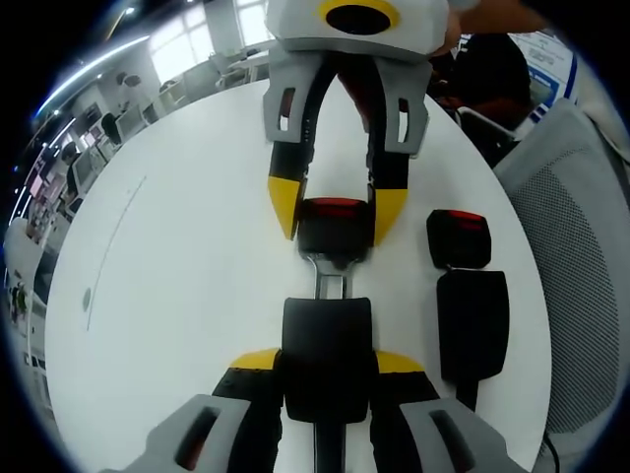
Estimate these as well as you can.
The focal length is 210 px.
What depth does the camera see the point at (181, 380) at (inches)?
4
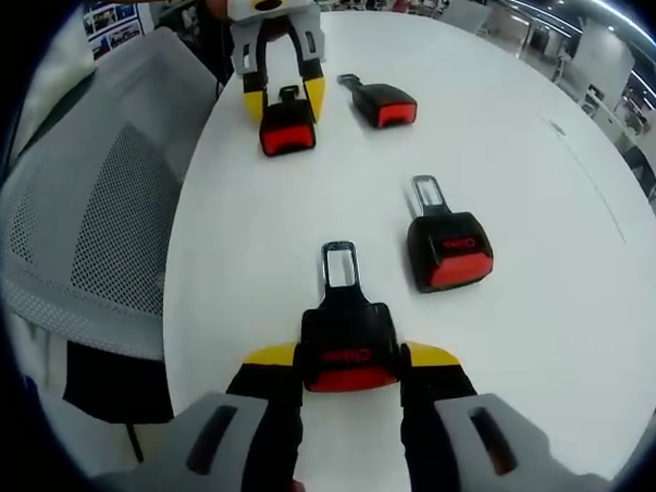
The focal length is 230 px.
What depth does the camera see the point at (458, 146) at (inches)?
9
